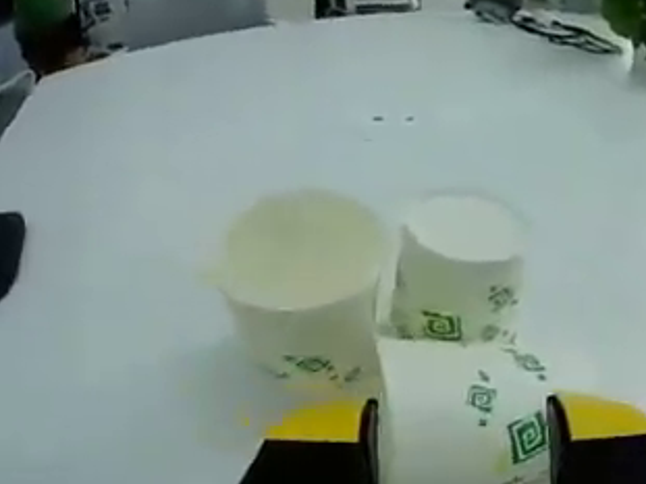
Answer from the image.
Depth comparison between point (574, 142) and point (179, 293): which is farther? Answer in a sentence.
Of point (574, 142) and point (179, 293), the more remote from the camera is point (574, 142).
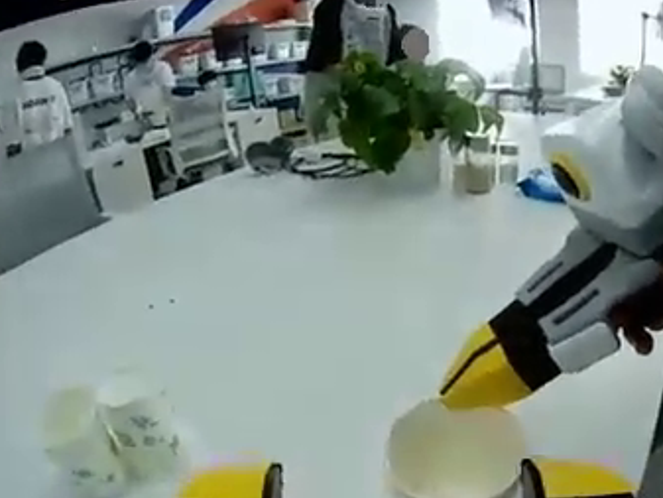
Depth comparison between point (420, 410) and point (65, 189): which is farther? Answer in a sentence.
Of point (420, 410) and point (65, 189), the more remote from the camera is point (65, 189).
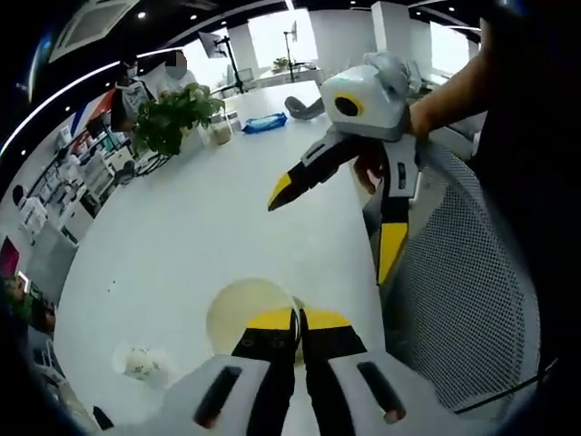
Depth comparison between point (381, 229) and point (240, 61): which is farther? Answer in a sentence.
Of point (381, 229) and point (240, 61), the more remote from the camera is point (240, 61).
